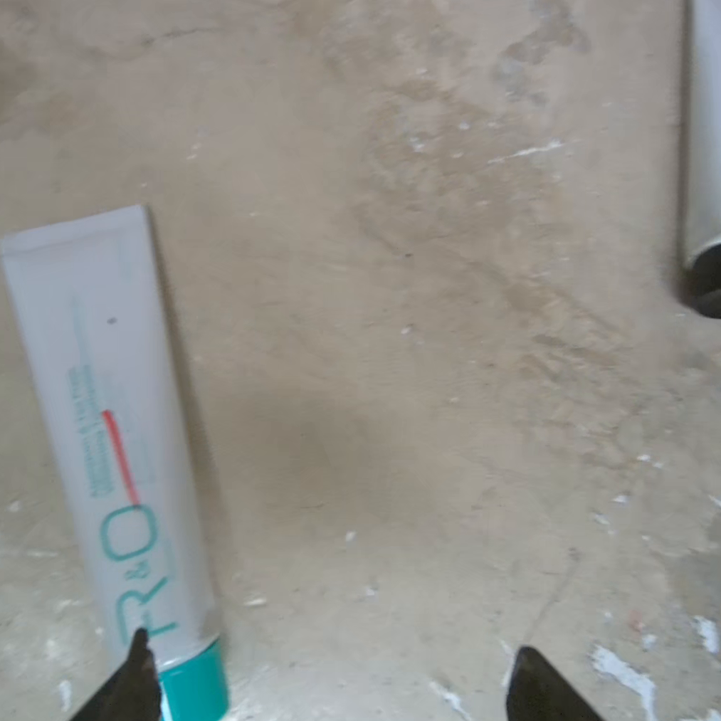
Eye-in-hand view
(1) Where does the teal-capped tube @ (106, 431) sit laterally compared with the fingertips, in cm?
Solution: 7.2 cm left
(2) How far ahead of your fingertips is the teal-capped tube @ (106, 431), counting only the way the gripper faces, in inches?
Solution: Approx. 2.6 in
